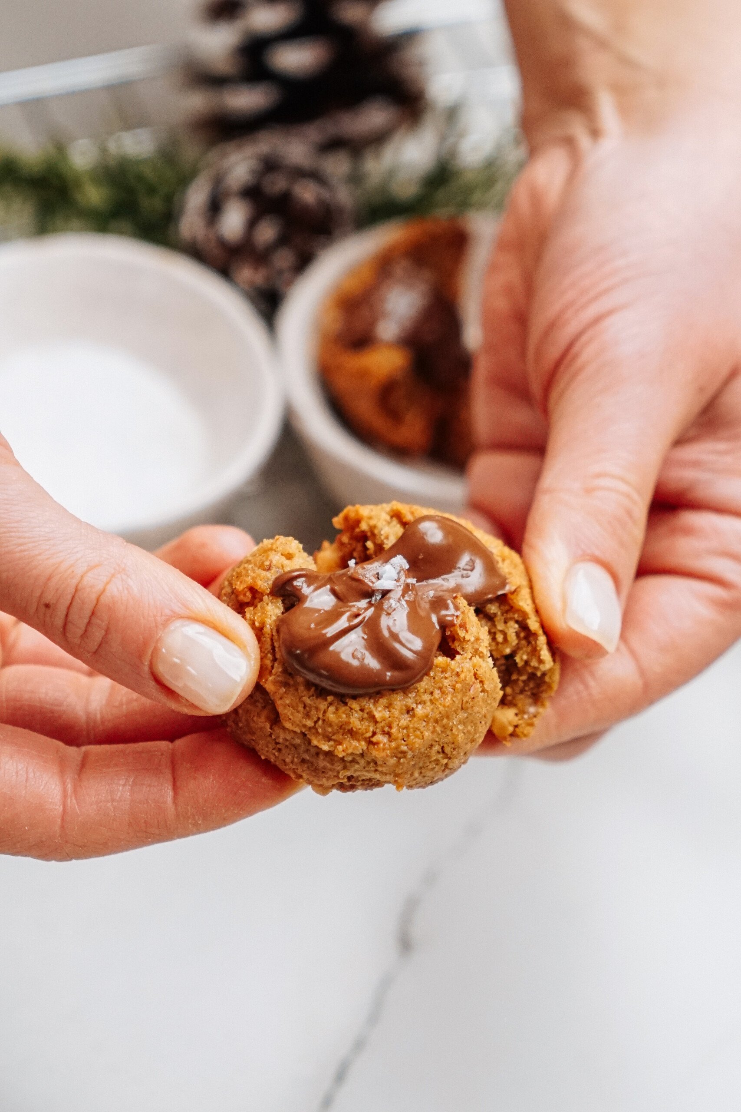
1. How wide does the hand have to open to take the golden brown cookie dough at (402, 719)?
About 0.047 m.
2. How far does the pine cone at (265, 213) lie from the point of view of this shot?
Close to 0.369 m.
3. how long is the thing, the melted chocolate at (383, 610)
0.036 m.
4. Find the distance between the pine cone at (265, 213) and the bowl of cookies at (388, 358).
It's about 0.057 m.
